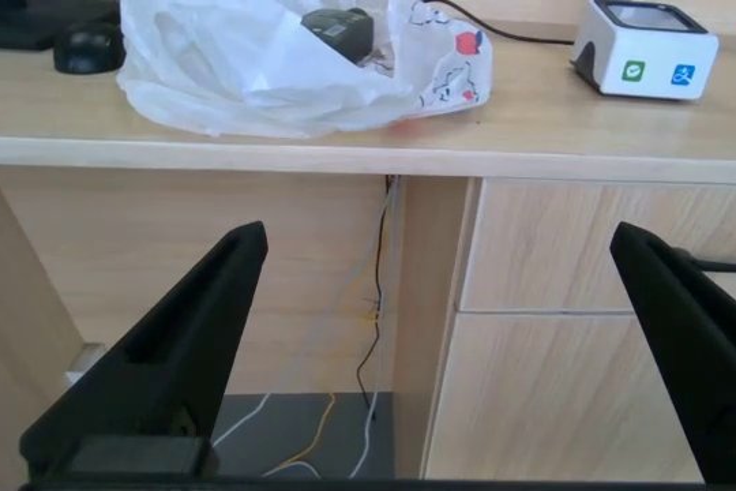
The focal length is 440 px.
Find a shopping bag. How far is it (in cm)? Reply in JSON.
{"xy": [274, 68], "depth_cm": 22.6}
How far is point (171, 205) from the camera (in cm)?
79.3
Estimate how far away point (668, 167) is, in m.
0.317
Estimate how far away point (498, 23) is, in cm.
62.0
